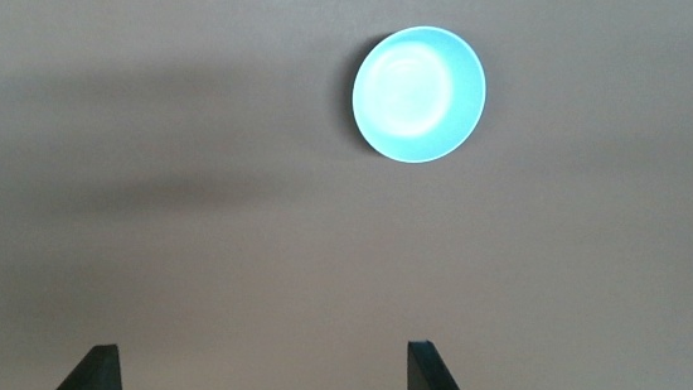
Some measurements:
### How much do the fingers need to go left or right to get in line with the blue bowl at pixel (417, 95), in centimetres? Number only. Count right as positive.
12.8

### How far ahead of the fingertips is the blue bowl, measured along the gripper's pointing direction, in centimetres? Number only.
30.9

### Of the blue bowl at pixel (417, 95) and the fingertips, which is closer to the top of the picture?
the blue bowl at pixel (417, 95)

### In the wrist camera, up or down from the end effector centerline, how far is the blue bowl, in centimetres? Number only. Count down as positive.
-9.8

